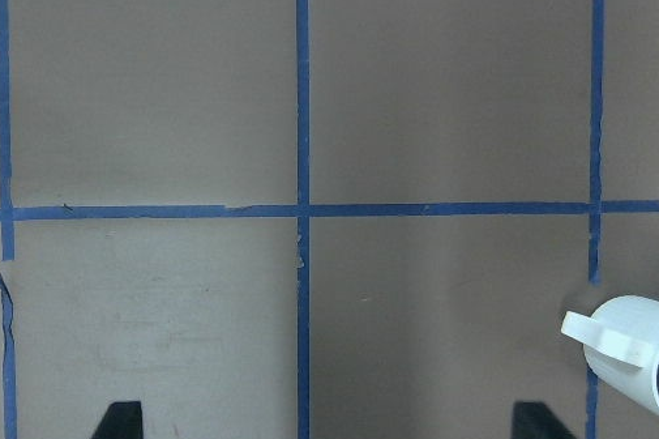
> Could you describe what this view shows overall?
The camera looks down on a flat greyish-brown surface divided into a grid by strips of blue tape. A white mug lies on its side at the right edge, partly out of view. Two dark gripper tips show at the bottom of the picture.
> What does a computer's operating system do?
It manages the computer's hardware and lets other programs run on it.
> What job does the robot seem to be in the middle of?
Possibly reaching for a mug, though it's unclear
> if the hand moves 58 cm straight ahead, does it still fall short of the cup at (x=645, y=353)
no
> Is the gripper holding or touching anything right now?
No, nothing can be seen between the gripper's tips.
